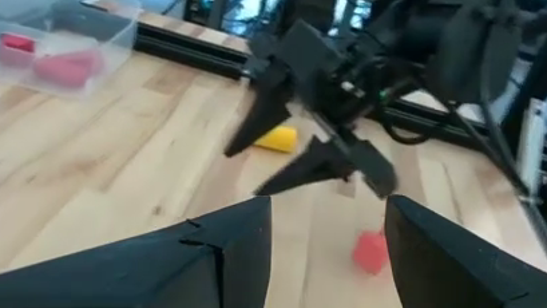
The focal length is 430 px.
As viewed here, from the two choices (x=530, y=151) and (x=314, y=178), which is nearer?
(x=314, y=178)

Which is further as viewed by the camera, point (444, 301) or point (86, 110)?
point (86, 110)

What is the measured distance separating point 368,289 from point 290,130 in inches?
8.62

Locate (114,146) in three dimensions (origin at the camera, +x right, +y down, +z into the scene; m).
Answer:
(-0.171, -0.008, 0.473)

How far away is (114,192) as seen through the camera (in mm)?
415

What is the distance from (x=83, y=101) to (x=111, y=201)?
0.185 metres

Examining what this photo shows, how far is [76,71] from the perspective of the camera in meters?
0.518

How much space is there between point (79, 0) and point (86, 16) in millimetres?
31

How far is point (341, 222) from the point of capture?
0.457m

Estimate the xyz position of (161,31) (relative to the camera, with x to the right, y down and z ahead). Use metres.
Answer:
(-0.185, -0.203, 0.717)

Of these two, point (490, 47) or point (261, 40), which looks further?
point (261, 40)

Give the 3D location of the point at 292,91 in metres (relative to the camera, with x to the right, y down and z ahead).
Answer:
(0.017, -0.055, 0.383)

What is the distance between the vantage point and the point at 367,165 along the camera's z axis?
0.316 meters

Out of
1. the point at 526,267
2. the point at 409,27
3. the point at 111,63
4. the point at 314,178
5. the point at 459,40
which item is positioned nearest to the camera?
the point at 526,267

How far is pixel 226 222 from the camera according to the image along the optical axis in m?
0.089

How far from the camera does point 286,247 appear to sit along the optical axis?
0.408 m

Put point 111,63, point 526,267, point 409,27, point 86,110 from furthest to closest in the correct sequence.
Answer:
point 111,63 > point 86,110 > point 409,27 > point 526,267

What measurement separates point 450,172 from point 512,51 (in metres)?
0.344

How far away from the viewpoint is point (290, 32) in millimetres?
320

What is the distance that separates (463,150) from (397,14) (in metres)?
0.404

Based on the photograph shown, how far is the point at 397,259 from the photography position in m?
0.095

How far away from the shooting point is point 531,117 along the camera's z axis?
614mm

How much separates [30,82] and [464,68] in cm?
48.3
